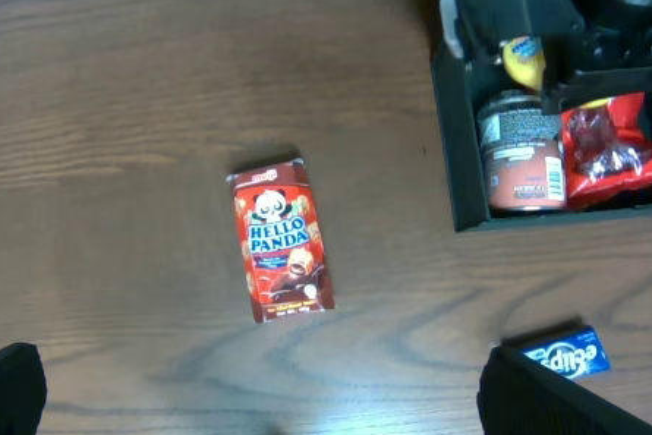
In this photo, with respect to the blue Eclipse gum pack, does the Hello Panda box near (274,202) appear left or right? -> left
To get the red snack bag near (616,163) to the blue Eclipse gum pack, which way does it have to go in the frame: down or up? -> down
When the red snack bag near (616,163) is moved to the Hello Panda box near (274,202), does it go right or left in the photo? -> left
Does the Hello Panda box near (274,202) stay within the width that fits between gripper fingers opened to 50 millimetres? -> no
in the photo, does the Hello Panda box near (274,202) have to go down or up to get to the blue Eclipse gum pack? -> down
